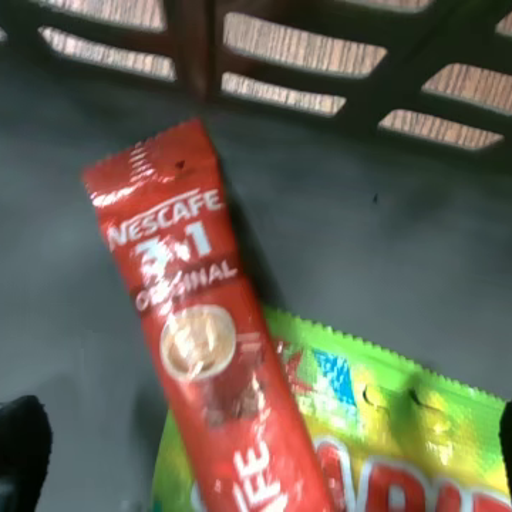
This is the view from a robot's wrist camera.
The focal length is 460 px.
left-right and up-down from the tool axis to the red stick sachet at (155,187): Left 31mm / up 36mm
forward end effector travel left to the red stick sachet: 44mm
